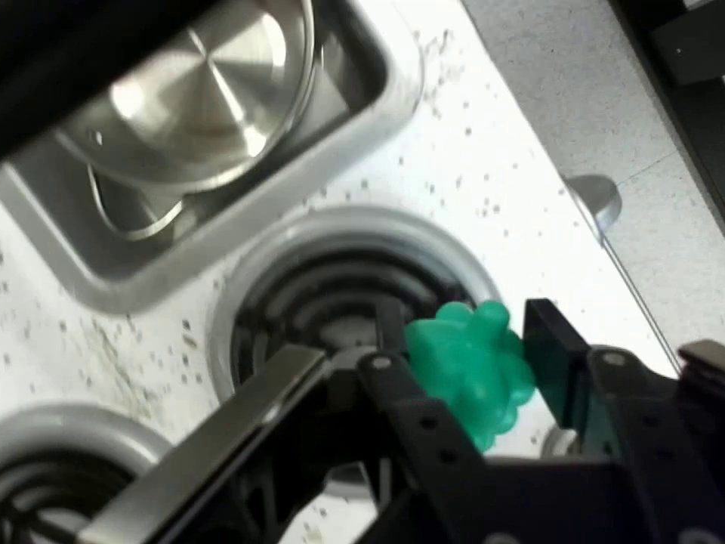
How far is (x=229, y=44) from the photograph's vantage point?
0.769 ft

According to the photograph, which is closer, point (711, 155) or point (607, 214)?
point (607, 214)

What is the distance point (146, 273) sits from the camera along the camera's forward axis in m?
0.252

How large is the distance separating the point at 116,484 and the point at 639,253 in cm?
76.6

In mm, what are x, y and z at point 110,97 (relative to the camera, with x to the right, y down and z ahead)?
(-110, -76, 245)

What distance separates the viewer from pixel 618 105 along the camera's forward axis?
0.769 metres

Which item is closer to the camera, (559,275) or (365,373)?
(365,373)

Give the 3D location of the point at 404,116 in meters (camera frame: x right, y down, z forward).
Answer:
(0.017, -0.064, 0.226)

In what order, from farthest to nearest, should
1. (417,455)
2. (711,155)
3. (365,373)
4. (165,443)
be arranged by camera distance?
(711,155) → (165,443) → (365,373) → (417,455)

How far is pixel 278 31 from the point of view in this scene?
9.12 inches

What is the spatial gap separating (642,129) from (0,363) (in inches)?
31.42

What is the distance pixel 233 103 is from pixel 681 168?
748mm

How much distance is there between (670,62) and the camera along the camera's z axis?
69.2 cm

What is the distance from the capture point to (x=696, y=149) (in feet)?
2.466

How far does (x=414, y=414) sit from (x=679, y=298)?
858 mm

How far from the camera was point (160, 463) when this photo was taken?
0.305 ft

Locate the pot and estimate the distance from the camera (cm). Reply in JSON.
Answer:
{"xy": [194, 97], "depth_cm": 24.0}

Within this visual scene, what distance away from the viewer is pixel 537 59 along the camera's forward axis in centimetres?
76.5
